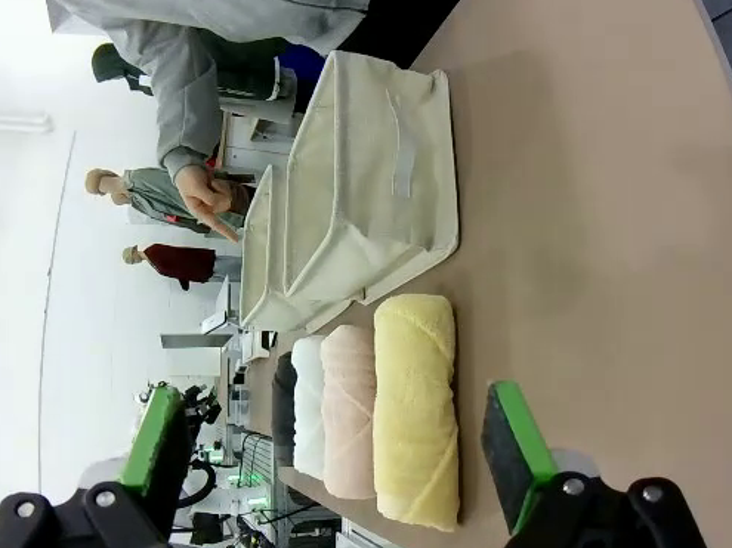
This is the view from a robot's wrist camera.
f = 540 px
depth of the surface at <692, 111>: 272 mm
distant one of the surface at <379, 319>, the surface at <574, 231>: The surface at <379, 319>
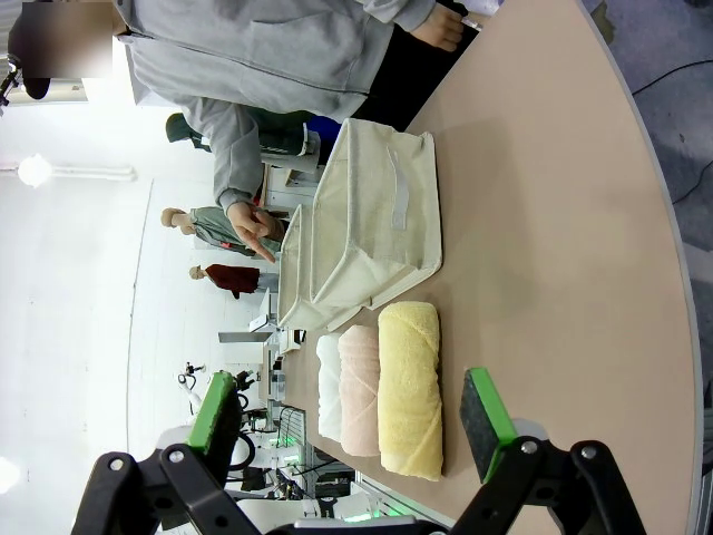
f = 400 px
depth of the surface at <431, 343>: 485 mm
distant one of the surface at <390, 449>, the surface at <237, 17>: The surface at <237, 17>
